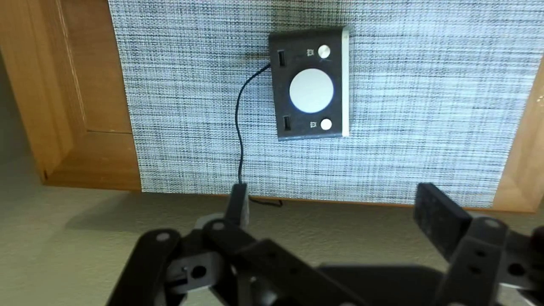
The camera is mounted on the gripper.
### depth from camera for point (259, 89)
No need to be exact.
34 centimetres.

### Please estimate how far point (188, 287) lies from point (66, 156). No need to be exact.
38 centimetres.

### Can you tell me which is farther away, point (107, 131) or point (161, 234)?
Point (107, 131).

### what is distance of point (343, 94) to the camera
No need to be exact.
27 centimetres.

